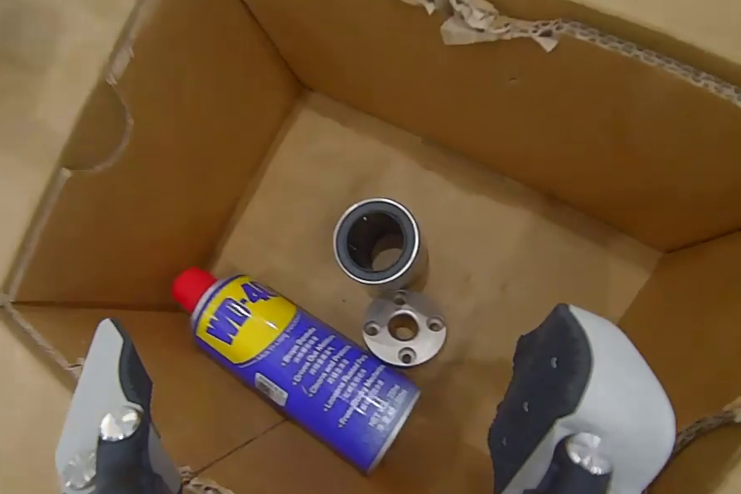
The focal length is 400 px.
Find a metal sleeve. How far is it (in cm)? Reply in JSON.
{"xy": [383, 253], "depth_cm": 29.0}
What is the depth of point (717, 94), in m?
0.114
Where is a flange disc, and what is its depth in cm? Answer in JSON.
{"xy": [405, 331], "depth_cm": 27.5}
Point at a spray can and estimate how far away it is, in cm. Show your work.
Pixel: (304, 366)
Endpoints: (262, 394), (314, 317)
Size in the image = √((314 − 262)² + (394 − 317)²) = 93 px
Physical size ≈ 6.0 cm
Distance from the camera = focal length × physical size ÷ size in the image = 400 × 6.0 ÷ 93 = 25.8 cm
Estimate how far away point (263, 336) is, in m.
0.255
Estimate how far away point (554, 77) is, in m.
0.151
